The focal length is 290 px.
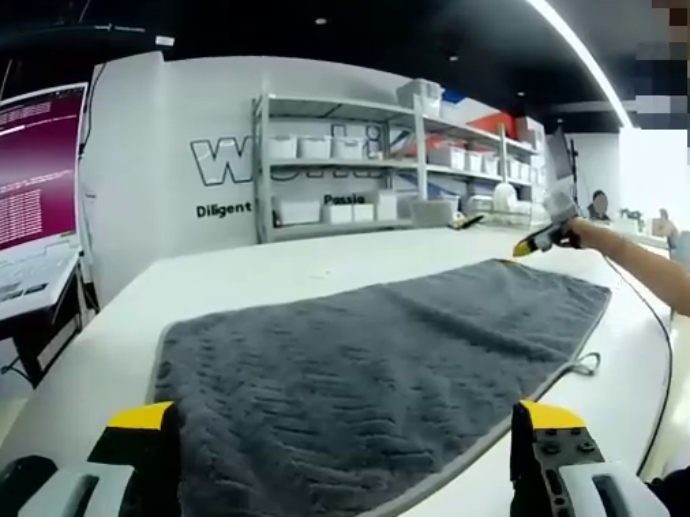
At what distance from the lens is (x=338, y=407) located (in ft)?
0.609

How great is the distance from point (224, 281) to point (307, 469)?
50.6cm

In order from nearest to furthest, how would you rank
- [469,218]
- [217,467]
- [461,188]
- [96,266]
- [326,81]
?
[217,467] < [469,218] < [96,266] < [326,81] < [461,188]

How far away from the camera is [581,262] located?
0.635 meters

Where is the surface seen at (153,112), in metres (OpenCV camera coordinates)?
(-1.746, -1.389, 1.983)

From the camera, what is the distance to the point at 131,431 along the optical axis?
0.217 feet

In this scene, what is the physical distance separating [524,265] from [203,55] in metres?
3.153

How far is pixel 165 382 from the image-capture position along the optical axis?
0.199 metres

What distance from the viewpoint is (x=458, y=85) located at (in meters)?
3.437

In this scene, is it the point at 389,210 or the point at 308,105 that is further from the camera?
the point at 389,210

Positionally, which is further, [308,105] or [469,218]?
[308,105]

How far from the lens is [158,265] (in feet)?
2.776

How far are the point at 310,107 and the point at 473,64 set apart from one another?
7.797 feet

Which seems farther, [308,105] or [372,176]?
[372,176]

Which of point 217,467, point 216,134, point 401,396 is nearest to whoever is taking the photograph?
point 217,467

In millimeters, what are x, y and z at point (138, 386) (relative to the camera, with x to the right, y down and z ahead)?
(-198, 118, 204)

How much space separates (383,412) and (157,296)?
50.9 cm

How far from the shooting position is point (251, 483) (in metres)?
0.113

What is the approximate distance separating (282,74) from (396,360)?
3165mm

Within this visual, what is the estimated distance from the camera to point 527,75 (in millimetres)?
2982

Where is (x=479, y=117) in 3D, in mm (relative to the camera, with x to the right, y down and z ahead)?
(2167, -2326, 3950)

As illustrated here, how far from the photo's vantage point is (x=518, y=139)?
13.989 feet

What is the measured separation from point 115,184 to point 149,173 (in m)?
0.340
